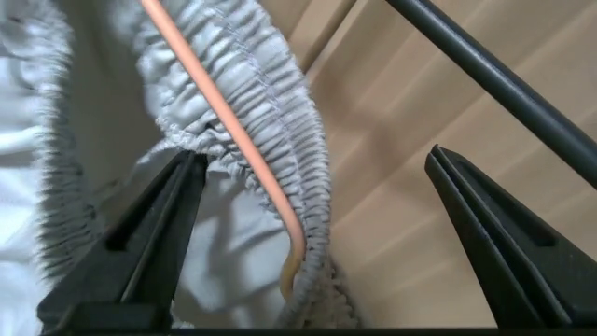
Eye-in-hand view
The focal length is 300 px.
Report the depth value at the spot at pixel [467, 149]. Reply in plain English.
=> Measured from the camera, the spot at pixel [467, 149] is 0.535 m away.
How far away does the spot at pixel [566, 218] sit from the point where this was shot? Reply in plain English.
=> In camera coordinates, the spot at pixel [566, 218] has a depth of 0.480 m.
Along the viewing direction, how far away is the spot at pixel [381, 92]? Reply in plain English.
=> The distance from the camera to the spot at pixel [381, 92] is 0.587 m.
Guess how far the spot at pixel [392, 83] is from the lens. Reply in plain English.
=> From where the picture was taken, the spot at pixel [392, 83] is about 0.569 m away.
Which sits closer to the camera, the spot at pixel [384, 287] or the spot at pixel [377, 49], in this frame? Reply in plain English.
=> Looking at the spot at pixel [384, 287] and the spot at pixel [377, 49], the camera sits closer to the spot at pixel [377, 49].
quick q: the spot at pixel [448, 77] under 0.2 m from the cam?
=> No.
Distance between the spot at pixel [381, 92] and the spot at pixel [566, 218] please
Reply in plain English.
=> The direct distance between the spot at pixel [381, 92] and the spot at pixel [566, 218] works out to 0.365 m.
